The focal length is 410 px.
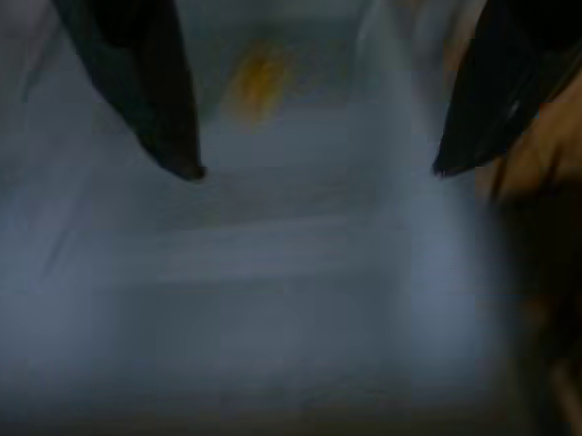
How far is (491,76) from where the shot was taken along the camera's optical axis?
7.7 centimetres

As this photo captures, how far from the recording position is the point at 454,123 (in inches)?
3.67

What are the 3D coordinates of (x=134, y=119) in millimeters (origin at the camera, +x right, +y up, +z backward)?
(-30, 19, -77)

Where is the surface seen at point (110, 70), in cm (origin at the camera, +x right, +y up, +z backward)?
(-3.0, 2.5, -6.7)

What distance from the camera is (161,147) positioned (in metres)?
0.085

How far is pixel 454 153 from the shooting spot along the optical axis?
0.096 meters

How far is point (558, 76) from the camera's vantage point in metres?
0.069

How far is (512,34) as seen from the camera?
7.0 cm

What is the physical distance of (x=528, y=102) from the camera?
74mm

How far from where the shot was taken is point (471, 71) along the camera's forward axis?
0.083 metres

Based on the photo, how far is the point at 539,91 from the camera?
0.234 feet
